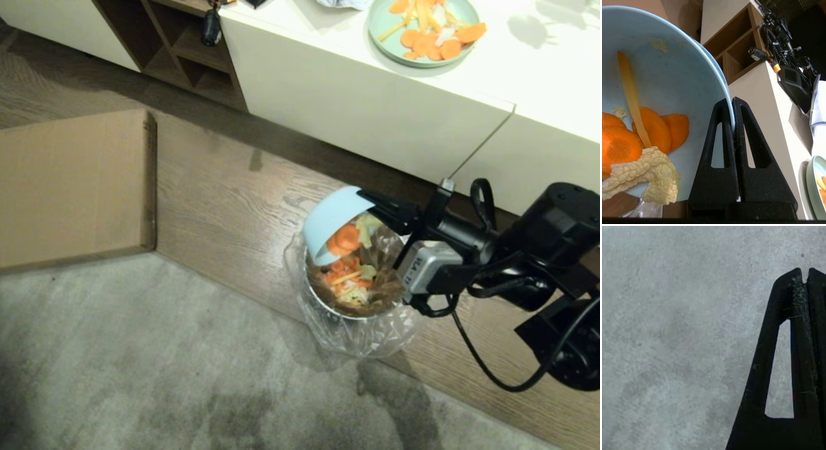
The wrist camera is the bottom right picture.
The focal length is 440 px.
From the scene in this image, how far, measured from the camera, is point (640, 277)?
74.5 cm

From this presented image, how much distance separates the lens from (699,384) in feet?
2.34

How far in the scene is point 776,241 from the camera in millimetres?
713

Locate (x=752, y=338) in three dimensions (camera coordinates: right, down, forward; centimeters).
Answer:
(6.2, 0.1, 70.4)

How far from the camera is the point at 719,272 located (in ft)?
2.37

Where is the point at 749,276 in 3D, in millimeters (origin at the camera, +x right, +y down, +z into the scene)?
(59, -101, 715)

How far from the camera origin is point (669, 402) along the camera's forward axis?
718 mm

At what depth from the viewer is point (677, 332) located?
72.6 centimetres

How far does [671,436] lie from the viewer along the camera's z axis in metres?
0.71

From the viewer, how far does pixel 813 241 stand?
0.70 metres

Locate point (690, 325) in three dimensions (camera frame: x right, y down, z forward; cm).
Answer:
(-3.7, -2.0, 72.4)

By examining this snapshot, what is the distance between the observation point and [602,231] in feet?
2.50
